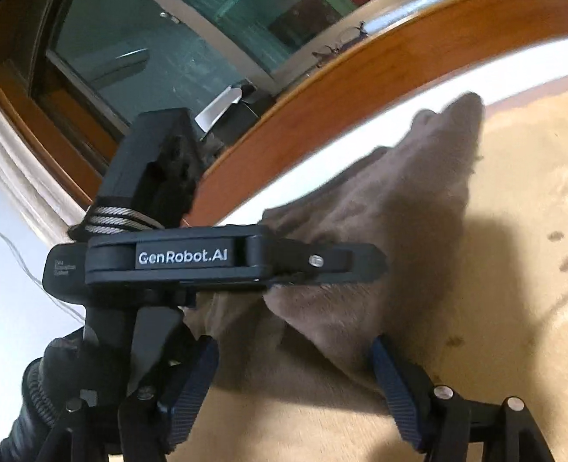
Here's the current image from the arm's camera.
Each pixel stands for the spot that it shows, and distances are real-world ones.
From the spot at <478, 271> to the spot at <83, 238> it is 229mm.
From where the picture was taken, the spot at <83, 238> is about 113mm away.
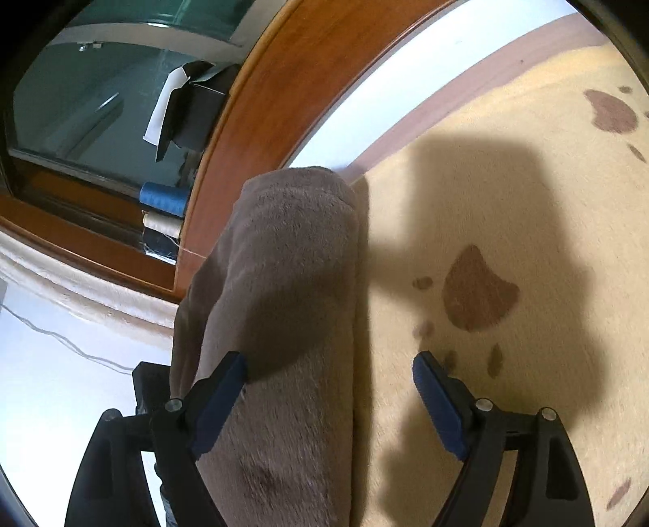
From the spot at <174, 223> to the spot at <505, 306> it is 589mm.
From where the picture was taken, the spot at <510, 417> is about 60mm away.
